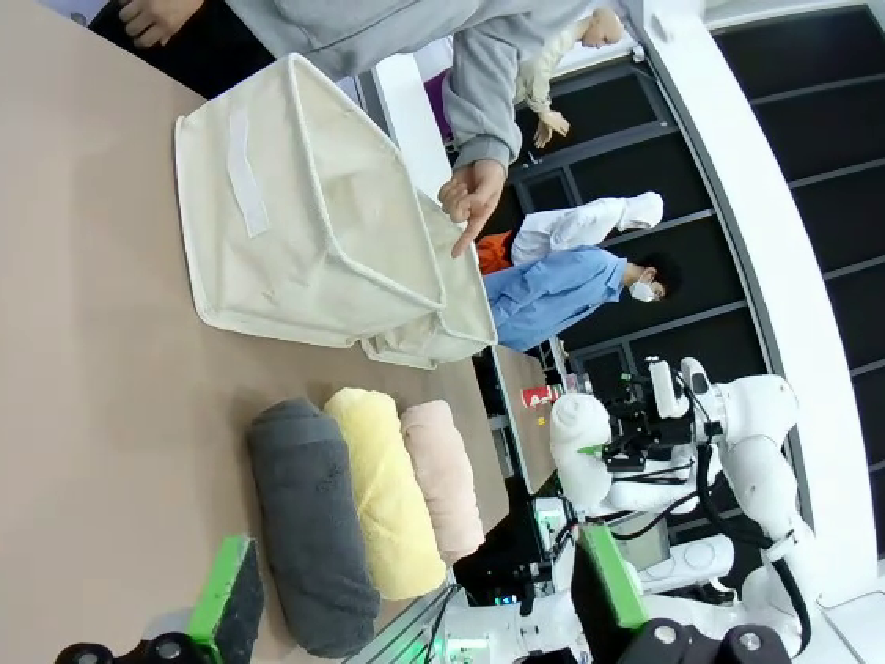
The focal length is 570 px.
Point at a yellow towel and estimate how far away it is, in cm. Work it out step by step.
Position in the image: (404, 562)
Edges: (352, 390), (415, 595)
Size in the image = sqrt((415 - 352)^2 + (595 - 390)^2) = 214 px
True size: about 21.7 cm
Depth = focal length * true size / size in the image = 570 * 21.7 / 214 = 57.8 cm
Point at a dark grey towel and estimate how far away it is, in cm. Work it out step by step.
Position in the image: (313, 543)
Edges: (284, 401), (340, 656)
Size in the image = sqrt((340 - 284)^2 + (656 - 401)^2) = 261 px
True size: about 20.9 cm
Depth = focal length * true size / size in the image = 570 * 20.9 / 261 = 45.6 cm
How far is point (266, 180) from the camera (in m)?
0.433
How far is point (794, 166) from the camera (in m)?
3.266
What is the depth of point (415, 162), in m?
1.347
